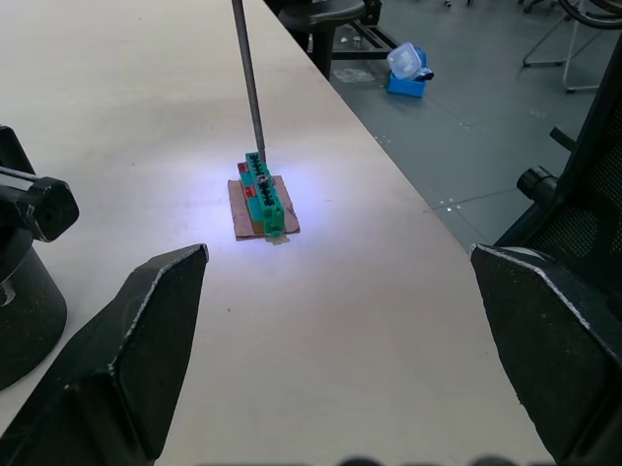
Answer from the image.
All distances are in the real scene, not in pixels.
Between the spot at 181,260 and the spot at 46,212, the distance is three centimetres.
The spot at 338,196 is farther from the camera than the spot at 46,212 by eleven centimetres.
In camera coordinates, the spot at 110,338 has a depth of six centimetres.
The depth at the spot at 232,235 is seventeen centimetres.
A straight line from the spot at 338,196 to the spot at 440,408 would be eleven centimetres long.
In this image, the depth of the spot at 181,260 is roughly eight centimetres.
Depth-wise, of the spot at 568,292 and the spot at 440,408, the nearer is the spot at 568,292.
